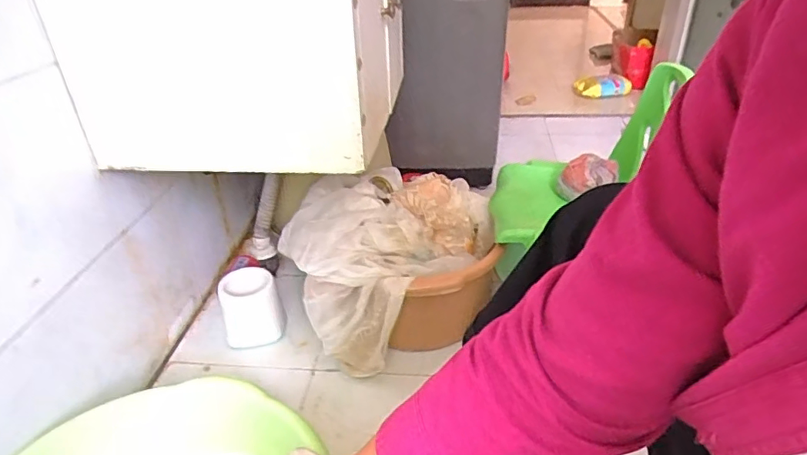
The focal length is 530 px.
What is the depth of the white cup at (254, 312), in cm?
110.6
